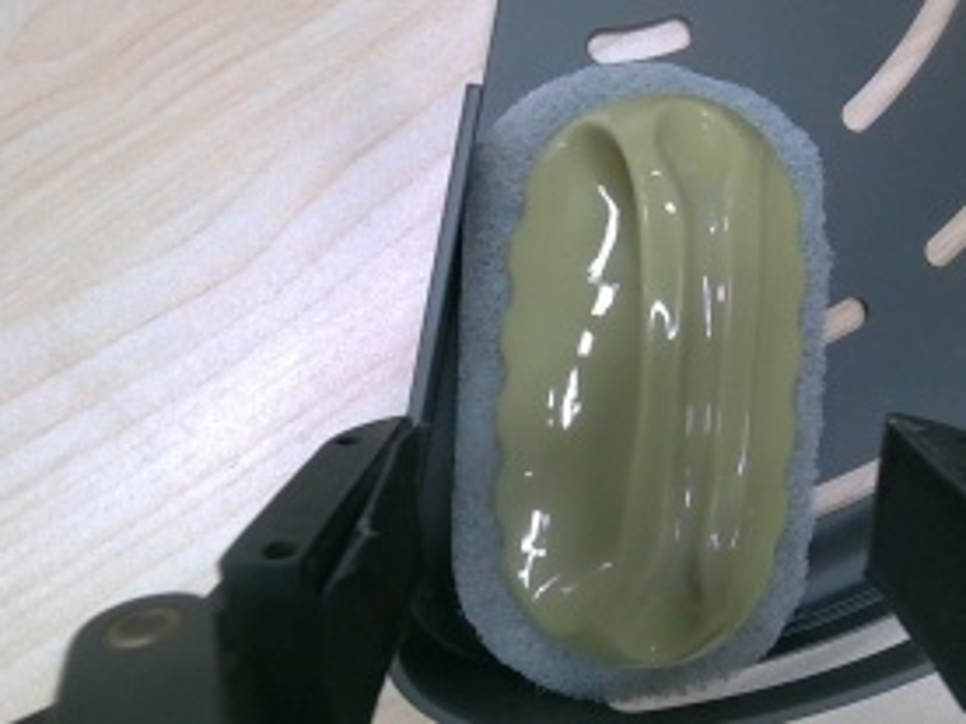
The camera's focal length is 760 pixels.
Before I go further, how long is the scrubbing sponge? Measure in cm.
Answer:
13.6 cm
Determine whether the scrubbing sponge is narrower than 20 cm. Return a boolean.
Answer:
true
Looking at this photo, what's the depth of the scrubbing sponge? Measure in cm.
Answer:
16.0 cm
